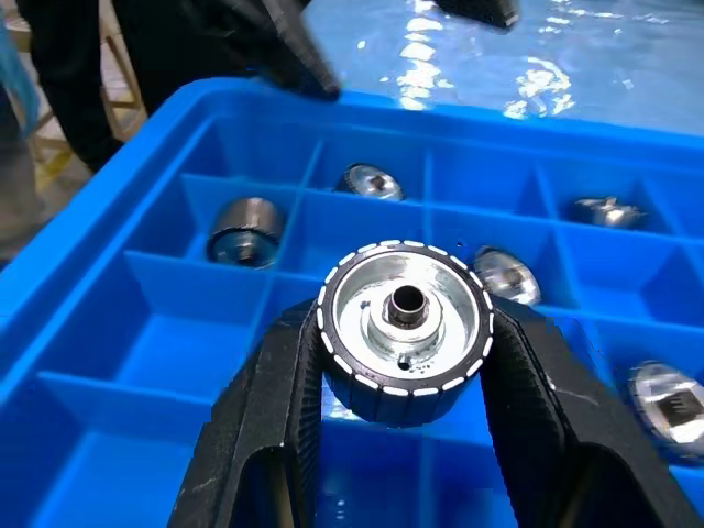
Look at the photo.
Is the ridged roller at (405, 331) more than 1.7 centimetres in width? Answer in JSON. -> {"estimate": true}
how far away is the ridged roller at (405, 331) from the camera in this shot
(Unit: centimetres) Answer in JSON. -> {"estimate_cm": 8.0}
